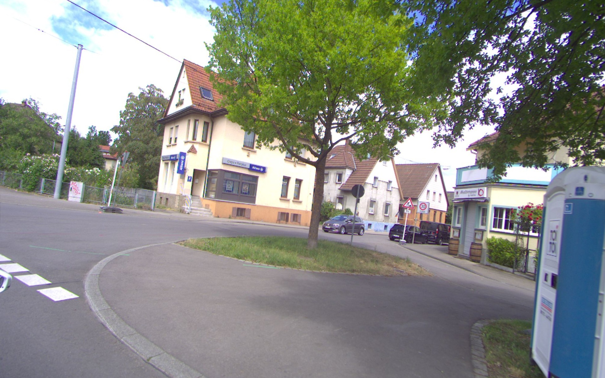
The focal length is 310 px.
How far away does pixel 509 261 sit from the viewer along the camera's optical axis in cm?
1414

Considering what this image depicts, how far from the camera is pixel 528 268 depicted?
14.7 meters

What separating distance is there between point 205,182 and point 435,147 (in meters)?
20.3

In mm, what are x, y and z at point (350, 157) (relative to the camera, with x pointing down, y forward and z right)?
(-4625, 37601, 5677)

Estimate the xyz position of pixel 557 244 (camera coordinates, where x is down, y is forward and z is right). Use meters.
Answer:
(0.50, 3.45, 2.81)

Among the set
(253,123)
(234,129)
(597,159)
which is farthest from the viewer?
(234,129)

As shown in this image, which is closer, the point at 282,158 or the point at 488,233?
the point at 488,233

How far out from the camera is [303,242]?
40.6ft

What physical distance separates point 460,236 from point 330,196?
65.6 ft

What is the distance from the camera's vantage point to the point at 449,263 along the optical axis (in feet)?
50.7

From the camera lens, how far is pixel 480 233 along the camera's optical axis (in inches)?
639

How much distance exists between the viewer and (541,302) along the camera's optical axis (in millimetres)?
8760

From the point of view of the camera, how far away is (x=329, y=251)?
1097cm

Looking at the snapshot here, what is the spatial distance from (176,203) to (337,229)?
497 inches

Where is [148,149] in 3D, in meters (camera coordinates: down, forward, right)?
(-6.53, 43.93, -21.88)

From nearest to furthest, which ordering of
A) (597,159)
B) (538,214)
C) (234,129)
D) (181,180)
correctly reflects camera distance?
(597,159) → (538,214) → (234,129) → (181,180)

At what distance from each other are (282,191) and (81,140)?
182 ft

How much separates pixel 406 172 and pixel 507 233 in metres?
33.1

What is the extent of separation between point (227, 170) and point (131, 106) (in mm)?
31836

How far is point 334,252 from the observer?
11.0m

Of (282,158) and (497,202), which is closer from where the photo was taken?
(497,202)

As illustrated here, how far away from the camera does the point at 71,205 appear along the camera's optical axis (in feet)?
51.0

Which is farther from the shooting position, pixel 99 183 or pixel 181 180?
pixel 181 180
